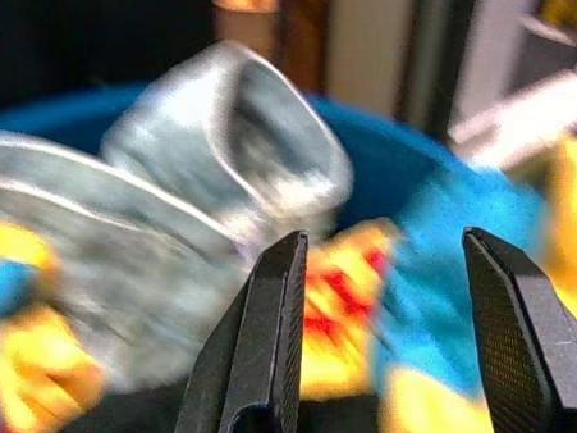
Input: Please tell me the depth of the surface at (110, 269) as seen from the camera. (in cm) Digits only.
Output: 25.1
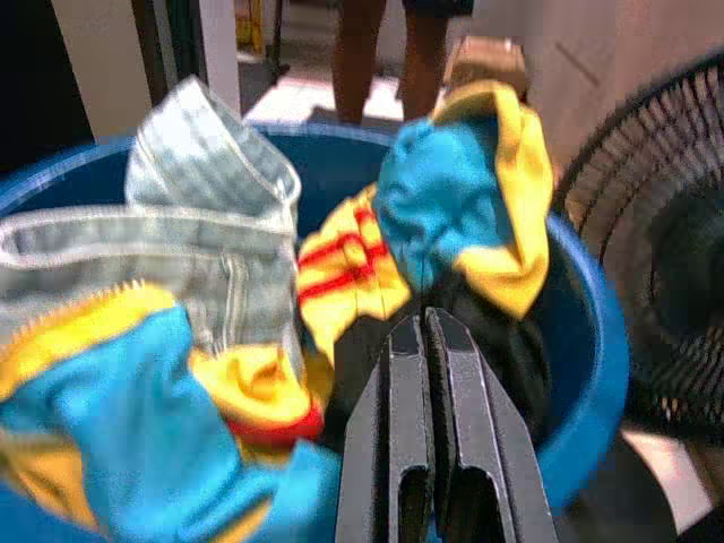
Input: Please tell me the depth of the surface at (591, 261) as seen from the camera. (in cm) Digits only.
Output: 25.3
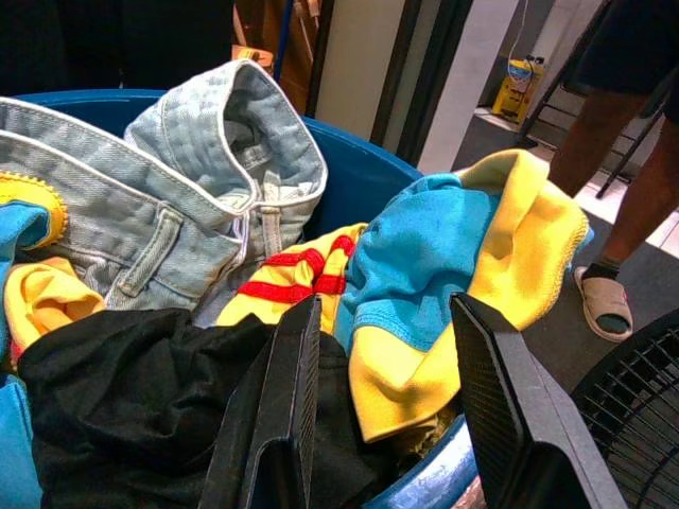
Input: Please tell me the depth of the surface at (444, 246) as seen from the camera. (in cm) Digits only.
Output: 21.2
